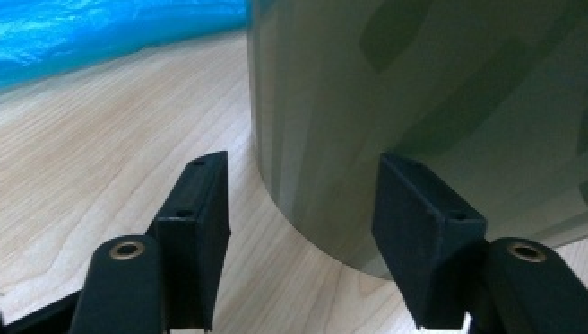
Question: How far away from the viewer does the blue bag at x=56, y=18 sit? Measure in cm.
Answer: ~21.5 centimetres

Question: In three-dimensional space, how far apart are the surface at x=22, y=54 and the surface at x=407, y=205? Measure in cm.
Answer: ~22.0 centimetres

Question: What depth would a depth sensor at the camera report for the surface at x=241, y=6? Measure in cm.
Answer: ~26.2 centimetres

